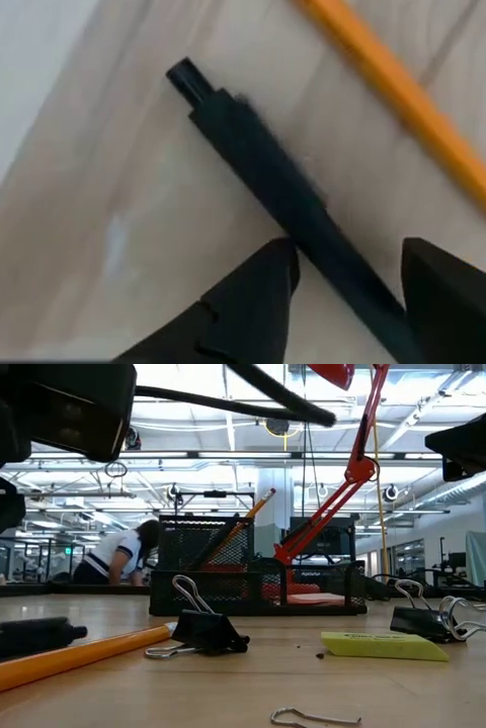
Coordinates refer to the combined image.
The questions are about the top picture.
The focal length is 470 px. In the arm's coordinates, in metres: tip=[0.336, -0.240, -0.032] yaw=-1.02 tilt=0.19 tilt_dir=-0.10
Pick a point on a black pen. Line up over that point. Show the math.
Black pen: at (293, 198)
Going straight down, the gripper lands at: (339, 255)
Offset right in the picture ≈ -0.012 m
Offset up in the picture ≈ 0.015 m
Picture right, in the arm's axes = (cos(yaw), sin(yaw)) = (cos(-1.02), sin(-1.02)) = (0.523, -0.852)
Picture up, in the arm's axes = (-sin(yaw), cos(yaw)) = (0.852, 0.523)
Move = offset right × picture right + offset up × picture up = -0.012 × (0.523, -0.852) + 0.015 × (0.852, 0.523) = (0.007, 0.018) m
New position = tip + move = (0.336, -0.240) + (0.007, 0.018) = (0.343, -0.222) m
Distance to move = √(0.007² + 0.018²) = 0.019 m
Already lined up (within 0.02 m)? 0.019 < 0.02, so yes
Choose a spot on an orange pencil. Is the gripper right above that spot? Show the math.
Orange pencil: at (408, 111)
Going straight down, the gripper lands at: (339, 255)
Offset right in the picture ≈ 0.015 m
Offset up in the picture ≈ 0.033 m
Picture right, in the arm's axes = (cos(yaw), sin(yaw)) = (cos(-1.02), sin(-1.02)) = (0.523, -0.852)
Picture up, in the arm's axes = (-sin(yaw), cos(yaw)) = (0.852, 0.523)
Move = offset right × picture right + offset up × picture up = 0.015 × (0.523, -0.852) + 0.033 × (0.852, 0.523) = (0.036, 0.004) m
New position = tip + move = (0.336, -0.240) + (0.036, 0.004) = (0.372, -0.236) m
Distance to move = √(0.036² + 0.004²) = 0.036 m
Lined up (within 0.02 m)? 0.036 ≥ 0.02, so no
